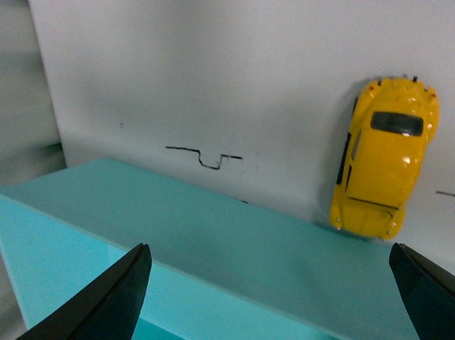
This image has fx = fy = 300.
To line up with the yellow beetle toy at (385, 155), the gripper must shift right.
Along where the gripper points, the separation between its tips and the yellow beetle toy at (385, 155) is 0.076 meters.
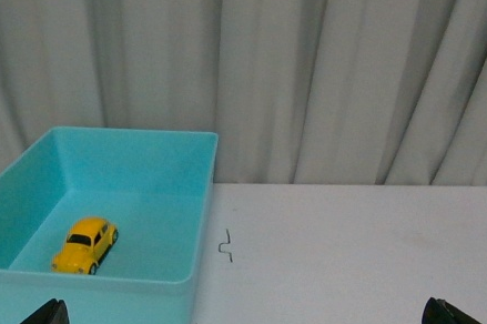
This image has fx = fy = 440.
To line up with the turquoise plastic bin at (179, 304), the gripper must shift left.
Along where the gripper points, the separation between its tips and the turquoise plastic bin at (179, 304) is 0.195 meters.
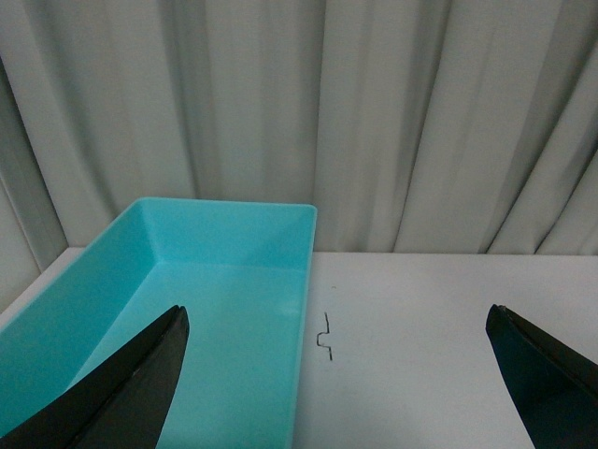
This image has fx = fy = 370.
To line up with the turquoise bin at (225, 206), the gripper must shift left.
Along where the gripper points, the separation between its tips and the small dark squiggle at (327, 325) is 0.258 meters.
